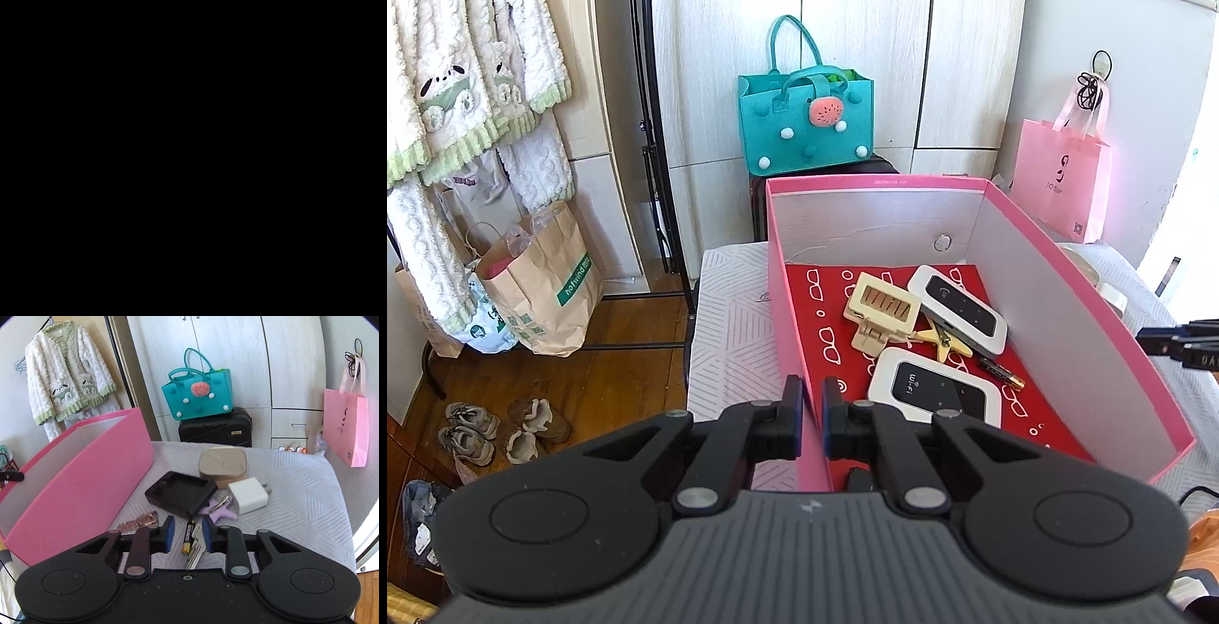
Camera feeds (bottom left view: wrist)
Of the pink box located at <82, 486> and the black tray located at <181, 496>, the lower depth value goes to the pink box.
Looking at the white charger plug located at <249, 495> and the black suitcase located at <215, 427>, what sits nearer the lens is the white charger plug.
